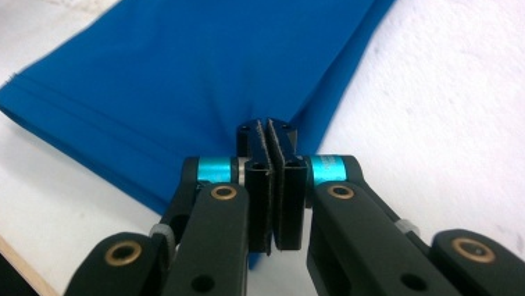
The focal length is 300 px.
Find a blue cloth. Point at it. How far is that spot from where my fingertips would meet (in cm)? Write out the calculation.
Where the fingertips would meet: pixel (256, 164), depth ≈ 11.2 cm
Blue cloth: pixel (210, 54), depth ≈ 17.0 cm
Ahead = object depth - fingertip depth = 17.0 - 11.2 = 5.8 cm
Right of the fingertips ≈ -2.1 cm
Down from the fingertips ≈ -5.8 cm
Distance = √(ahead² + right² + down²) = √(5.8² + (-2.1)² + (-5.8)²) = 8.5 cm
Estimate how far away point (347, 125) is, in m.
0.134
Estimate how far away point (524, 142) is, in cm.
11.4
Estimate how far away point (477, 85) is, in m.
0.130
